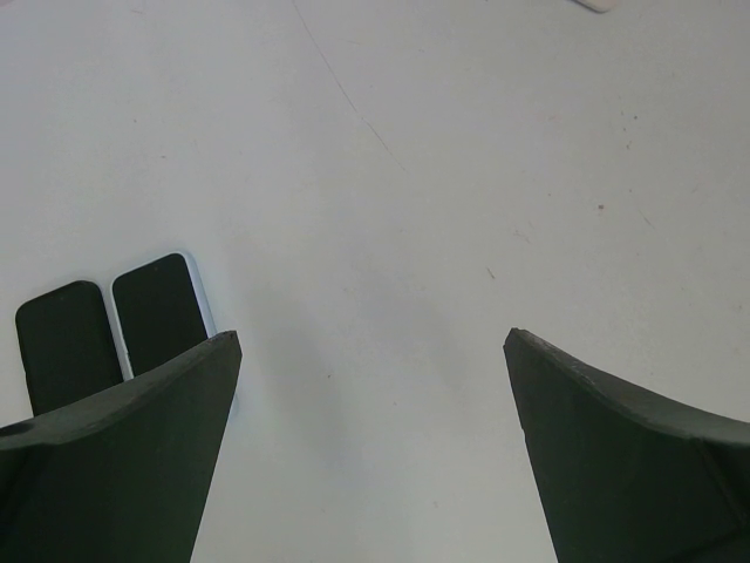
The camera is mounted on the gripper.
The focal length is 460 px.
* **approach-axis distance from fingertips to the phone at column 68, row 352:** 12 centimetres
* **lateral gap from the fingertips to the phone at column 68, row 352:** left by 26 centimetres
